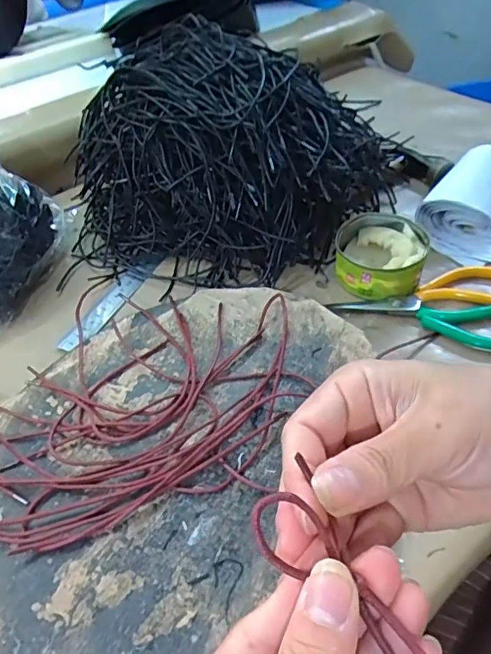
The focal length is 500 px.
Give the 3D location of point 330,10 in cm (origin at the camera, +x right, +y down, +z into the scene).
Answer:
(12.4, -46.0, 72.5)

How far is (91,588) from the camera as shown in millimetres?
296

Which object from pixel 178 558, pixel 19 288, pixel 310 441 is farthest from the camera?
pixel 19 288

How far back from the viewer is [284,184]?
44.5cm

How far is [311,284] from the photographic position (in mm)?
480

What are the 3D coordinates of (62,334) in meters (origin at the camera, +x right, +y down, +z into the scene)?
(-0.166, 0.007, 0.451)

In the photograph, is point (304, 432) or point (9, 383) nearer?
point (304, 432)

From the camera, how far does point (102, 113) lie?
19.05 inches

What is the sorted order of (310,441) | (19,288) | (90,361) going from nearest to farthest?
(310,441) → (90,361) → (19,288)

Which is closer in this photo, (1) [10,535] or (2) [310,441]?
(2) [310,441]

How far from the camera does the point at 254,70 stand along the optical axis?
43.0 cm

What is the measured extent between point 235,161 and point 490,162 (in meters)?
0.289

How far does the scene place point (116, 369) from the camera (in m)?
0.405

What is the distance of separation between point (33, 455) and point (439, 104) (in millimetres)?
650

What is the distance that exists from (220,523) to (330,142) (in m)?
0.323

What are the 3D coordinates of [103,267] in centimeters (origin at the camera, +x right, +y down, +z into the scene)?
(-14.4, -6.1, 50.7)

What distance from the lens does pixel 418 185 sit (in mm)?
557

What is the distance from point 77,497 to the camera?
335 mm

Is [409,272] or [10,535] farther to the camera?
[409,272]

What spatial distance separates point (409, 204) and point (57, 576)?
48.1 cm

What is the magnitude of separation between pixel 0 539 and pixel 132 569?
89 mm

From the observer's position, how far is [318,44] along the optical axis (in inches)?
27.15

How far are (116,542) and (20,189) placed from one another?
13.10 inches
